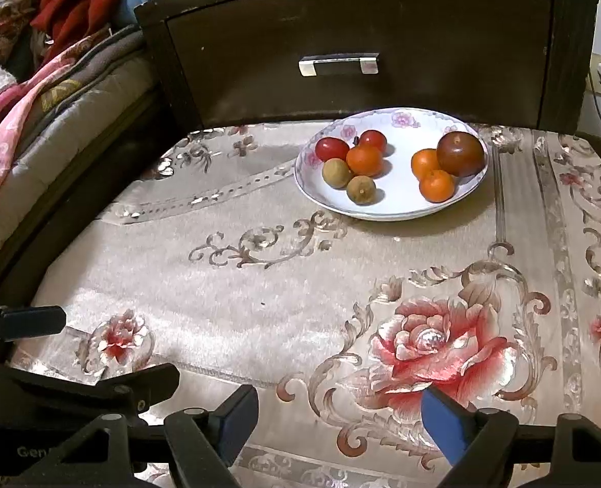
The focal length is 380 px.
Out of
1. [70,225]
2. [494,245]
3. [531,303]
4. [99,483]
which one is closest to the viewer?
[99,483]

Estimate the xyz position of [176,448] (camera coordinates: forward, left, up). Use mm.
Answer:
(70, 28, -43)

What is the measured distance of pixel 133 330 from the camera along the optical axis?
1.038 feet

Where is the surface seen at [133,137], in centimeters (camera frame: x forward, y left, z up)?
(50.8, 24.8, 16.4)

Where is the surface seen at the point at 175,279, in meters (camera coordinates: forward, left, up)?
(0.347, 0.120, -0.031)

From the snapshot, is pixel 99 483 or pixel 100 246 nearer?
pixel 99 483

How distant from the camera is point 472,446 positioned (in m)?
0.067

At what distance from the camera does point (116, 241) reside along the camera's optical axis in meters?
0.410

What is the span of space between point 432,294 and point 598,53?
71.6 centimetres

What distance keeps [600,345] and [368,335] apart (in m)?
0.171

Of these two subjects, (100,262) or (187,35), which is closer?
(100,262)

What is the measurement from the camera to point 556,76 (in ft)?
1.013

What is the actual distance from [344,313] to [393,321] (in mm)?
38

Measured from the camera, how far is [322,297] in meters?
0.292

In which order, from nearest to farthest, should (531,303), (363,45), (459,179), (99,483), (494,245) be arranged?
1. (99,483)
2. (531,303)
3. (494,245)
4. (459,179)
5. (363,45)

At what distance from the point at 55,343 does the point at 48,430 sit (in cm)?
28.3

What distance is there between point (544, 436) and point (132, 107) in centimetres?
59.5

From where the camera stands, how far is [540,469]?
145 millimetres

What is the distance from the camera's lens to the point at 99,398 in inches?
4.94

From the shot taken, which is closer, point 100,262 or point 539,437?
point 539,437

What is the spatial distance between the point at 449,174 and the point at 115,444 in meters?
0.312

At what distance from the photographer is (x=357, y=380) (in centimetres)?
23.6

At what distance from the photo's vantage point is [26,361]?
0.312 m
